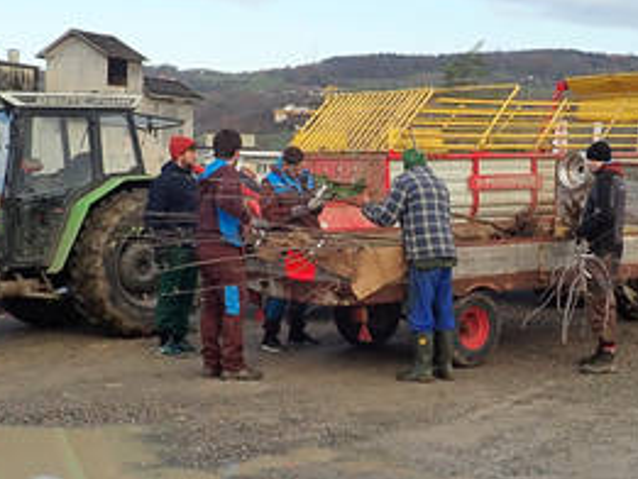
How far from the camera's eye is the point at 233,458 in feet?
23.1

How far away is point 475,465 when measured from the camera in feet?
22.6

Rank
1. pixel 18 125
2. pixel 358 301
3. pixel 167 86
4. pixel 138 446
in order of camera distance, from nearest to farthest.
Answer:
pixel 138 446, pixel 358 301, pixel 18 125, pixel 167 86

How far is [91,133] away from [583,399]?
18.3 ft

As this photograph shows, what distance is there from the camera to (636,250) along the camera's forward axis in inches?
436

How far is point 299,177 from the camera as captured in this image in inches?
437

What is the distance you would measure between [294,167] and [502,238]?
2111mm

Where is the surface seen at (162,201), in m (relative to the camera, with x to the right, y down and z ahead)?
(-1.36, -0.34, 10.41)

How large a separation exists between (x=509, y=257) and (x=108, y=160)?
423 centimetres

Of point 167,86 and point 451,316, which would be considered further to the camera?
point 167,86

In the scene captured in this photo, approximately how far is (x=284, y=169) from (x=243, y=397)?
3003mm

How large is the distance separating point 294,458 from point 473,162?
423cm

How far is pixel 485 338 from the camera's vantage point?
33.1 ft

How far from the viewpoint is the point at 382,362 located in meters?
10.3

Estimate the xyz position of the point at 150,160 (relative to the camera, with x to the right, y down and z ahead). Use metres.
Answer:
(-1.87, -0.89, 13.27)

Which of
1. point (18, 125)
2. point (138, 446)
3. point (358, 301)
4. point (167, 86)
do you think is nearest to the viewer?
point (138, 446)

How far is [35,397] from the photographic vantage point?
350 inches

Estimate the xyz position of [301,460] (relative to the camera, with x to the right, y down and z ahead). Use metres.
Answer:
(-0.10, 1.30, 7.00)

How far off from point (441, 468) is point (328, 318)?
6598mm

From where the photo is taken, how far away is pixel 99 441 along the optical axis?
749cm

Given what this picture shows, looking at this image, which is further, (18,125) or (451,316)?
(18,125)

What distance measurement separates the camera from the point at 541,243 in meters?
10.3

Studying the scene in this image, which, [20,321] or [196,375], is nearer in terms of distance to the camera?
[196,375]
